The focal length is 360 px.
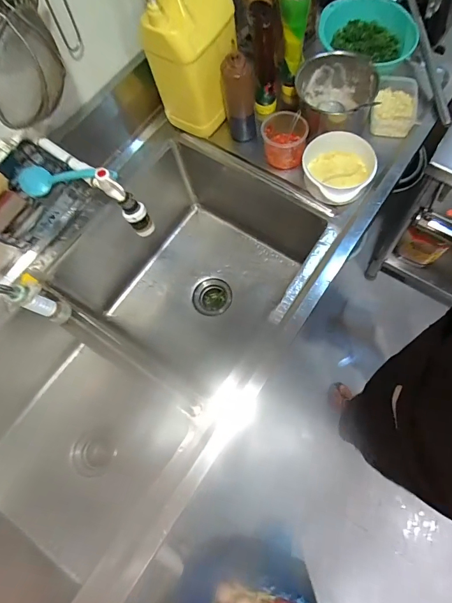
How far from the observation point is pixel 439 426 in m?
0.433

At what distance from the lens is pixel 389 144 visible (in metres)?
0.823

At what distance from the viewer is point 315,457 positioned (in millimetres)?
1343

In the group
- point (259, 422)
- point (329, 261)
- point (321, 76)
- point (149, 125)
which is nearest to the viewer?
point (329, 261)

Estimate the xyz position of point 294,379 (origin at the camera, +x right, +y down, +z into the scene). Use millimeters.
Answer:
(272, 302, 1379)

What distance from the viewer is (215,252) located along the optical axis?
1096 millimetres

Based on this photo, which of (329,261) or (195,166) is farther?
(195,166)

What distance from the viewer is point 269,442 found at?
4.473 ft

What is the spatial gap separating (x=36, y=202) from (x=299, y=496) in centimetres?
124.2

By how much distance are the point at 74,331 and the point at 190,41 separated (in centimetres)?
60.7

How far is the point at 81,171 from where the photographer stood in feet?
2.196

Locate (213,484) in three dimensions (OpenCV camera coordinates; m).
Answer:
(-0.038, 0.643, 1.285)

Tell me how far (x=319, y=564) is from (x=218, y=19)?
158.9 cm

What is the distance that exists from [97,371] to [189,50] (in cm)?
80.3

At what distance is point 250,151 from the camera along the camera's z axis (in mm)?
853

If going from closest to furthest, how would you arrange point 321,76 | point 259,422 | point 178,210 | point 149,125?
point 321,76
point 149,125
point 178,210
point 259,422

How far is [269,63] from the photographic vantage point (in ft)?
2.606

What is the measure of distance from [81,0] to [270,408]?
1271 millimetres

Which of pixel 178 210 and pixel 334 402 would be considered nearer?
pixel 178 210

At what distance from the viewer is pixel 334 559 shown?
1.223 m

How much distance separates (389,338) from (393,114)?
94.8 centimetres

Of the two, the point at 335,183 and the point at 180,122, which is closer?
the point at 335,183

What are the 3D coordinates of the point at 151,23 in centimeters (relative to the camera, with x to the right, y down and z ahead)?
(-13.2, -50.5, 66.6)
